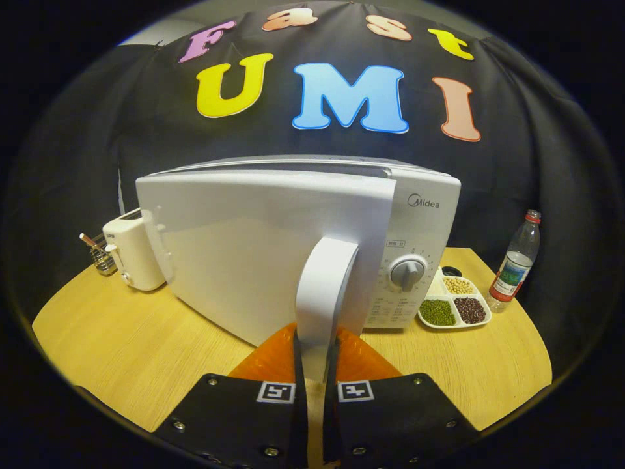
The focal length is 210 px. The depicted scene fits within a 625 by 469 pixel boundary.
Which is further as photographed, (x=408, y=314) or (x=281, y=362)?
(x=408, y=314)

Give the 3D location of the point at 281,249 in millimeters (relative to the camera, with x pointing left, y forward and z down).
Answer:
(18, 126, 10)

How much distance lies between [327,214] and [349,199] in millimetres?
14

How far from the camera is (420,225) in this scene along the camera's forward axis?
6.79 inches

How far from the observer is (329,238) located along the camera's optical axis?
0.107 metres

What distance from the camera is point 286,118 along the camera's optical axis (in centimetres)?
56.4

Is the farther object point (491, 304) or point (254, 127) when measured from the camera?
point (254, 127)

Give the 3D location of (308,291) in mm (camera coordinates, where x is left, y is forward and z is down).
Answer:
(2, 95, 30)

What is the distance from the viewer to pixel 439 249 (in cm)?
18.0

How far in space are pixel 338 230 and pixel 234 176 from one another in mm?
75

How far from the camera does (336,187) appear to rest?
3.82 inches

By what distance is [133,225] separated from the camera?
0.269m

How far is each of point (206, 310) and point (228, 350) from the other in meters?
0.069

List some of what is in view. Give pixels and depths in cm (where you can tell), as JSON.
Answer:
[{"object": "tall handle", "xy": [325, 286], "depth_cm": 9.3}, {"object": "toaster", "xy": [132, 254]}, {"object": "microwave", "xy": [414, 221], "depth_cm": 17.2}, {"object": "small wire basket", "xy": [101, 257]}, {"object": "water bottle", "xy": [517, 260]}, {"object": "tabletop", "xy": [108, 345]}]

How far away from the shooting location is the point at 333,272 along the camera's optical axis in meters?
0.094

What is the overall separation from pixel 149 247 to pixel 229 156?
18.16 inches

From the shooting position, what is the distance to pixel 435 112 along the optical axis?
46.6 centimetres

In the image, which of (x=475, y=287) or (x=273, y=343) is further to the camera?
(x=475, y=287)
